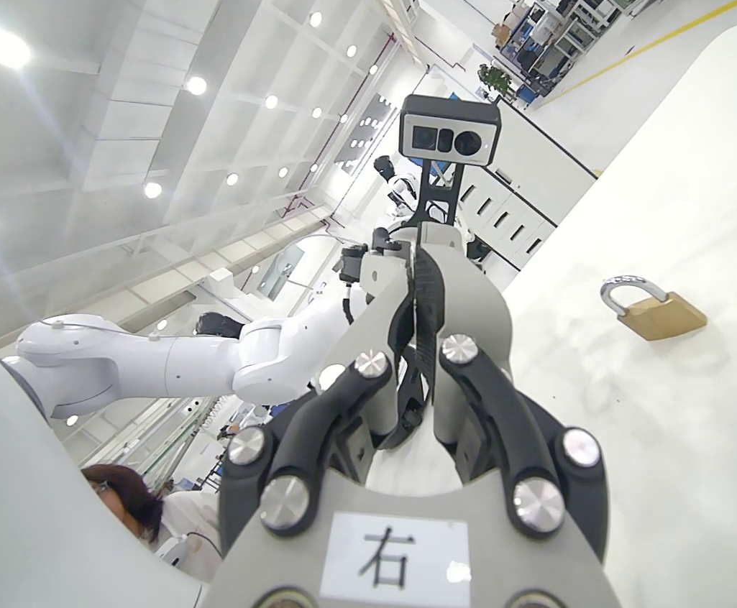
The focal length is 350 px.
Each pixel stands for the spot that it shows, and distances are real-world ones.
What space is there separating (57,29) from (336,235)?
154.26 inches

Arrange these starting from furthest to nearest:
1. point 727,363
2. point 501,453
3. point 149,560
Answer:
point 149,560, point 727,363, point 501,453

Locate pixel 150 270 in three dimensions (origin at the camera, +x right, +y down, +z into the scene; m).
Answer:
(-2.878, -0.460, 4.834)

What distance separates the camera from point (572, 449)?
0.067 metres

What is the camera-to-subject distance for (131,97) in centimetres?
314.2

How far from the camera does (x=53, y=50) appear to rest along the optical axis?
254.2 cm

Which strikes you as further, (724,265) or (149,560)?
(149,560)

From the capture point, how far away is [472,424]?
0.269 ft

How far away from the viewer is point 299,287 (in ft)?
19.245

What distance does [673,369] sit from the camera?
202mm

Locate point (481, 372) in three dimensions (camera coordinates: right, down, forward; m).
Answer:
(0.027, 0.016, 0.081)

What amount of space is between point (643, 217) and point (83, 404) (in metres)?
0.746

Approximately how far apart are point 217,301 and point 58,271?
1.894 metres

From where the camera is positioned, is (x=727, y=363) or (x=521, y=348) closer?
(x=727, y=363)

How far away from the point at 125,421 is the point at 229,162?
3706 mm

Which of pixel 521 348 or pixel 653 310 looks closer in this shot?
pixel 653 310

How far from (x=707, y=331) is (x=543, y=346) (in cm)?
17.2

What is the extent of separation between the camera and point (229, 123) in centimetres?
428.0

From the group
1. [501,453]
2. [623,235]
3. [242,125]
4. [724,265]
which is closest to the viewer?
[501,453]

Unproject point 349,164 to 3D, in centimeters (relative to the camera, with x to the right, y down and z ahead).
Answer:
(-26.5, -240.2, 578.7)

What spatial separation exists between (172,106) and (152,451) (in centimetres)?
414.4

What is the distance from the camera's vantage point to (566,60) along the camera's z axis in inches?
157.82

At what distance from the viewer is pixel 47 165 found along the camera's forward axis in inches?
123.91
